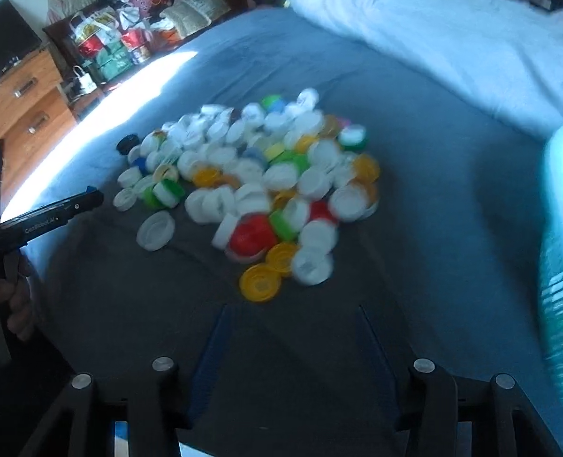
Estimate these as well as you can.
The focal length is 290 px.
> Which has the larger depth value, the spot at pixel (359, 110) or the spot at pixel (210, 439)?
spot at pixel (359, 110)
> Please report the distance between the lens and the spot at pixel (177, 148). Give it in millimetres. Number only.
332
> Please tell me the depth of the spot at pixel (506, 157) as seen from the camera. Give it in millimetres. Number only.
292
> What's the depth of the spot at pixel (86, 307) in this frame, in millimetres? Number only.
236
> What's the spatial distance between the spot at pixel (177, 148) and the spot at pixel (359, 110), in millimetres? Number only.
259
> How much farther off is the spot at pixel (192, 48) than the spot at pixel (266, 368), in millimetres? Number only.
603
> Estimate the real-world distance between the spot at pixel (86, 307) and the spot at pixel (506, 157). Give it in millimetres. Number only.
533
